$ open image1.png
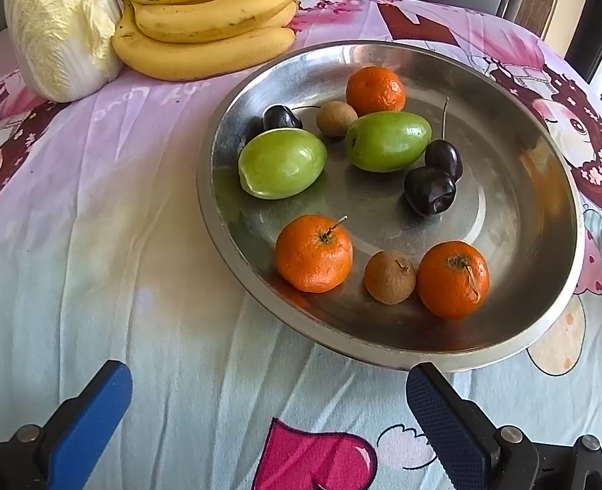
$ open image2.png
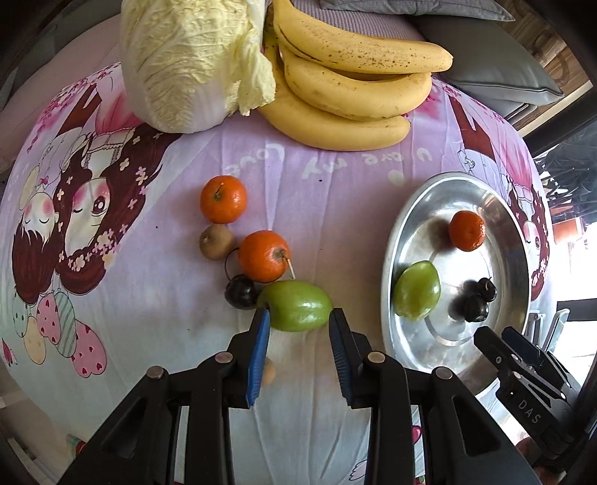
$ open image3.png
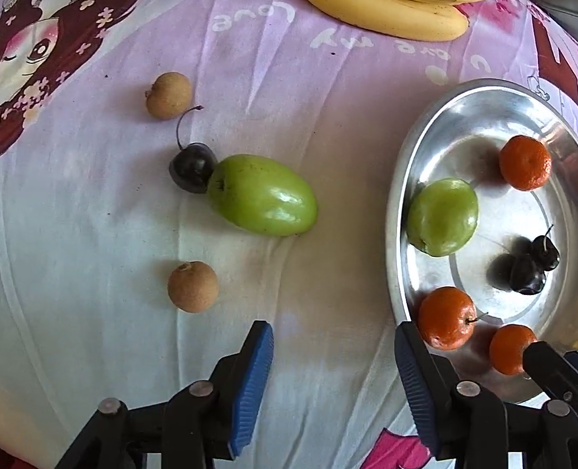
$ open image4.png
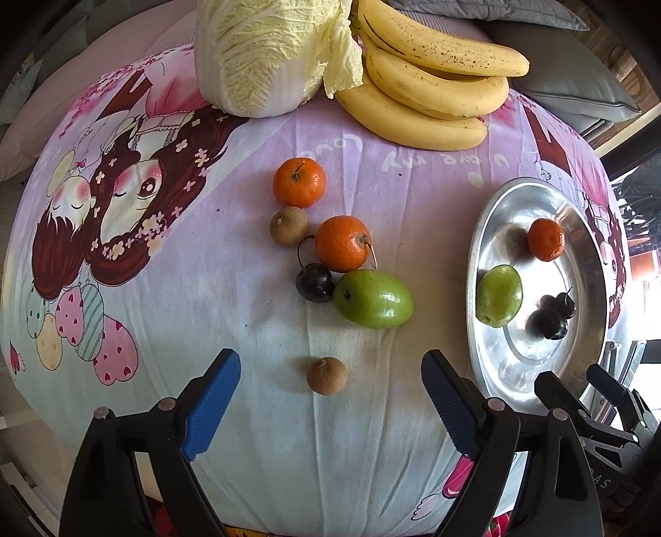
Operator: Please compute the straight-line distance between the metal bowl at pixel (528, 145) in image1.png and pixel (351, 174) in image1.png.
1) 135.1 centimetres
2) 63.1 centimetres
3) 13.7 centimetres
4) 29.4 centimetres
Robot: 3) 13.7 centimetres
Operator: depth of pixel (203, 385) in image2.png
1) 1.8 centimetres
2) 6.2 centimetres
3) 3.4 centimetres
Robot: 2) 6.2 centimetres
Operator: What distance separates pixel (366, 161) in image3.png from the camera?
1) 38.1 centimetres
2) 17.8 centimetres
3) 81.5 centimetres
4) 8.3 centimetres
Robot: 2) 17.8 centimetres
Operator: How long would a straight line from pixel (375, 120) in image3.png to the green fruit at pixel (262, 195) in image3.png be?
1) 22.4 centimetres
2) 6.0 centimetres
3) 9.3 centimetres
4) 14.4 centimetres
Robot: 3) 9.3 centimetres
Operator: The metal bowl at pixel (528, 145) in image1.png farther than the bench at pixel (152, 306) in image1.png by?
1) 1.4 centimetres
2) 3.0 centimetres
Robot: 2) 3.0 centimetres
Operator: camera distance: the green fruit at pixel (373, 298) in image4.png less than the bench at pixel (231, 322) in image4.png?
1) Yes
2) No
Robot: 1) Yes
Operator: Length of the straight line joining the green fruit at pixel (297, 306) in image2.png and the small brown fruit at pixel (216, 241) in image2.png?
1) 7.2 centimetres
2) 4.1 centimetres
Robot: 1) 7.2 centimetres
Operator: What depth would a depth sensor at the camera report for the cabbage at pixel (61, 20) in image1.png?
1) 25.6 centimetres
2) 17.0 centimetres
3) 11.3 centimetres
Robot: 2) 17.0 centimetres
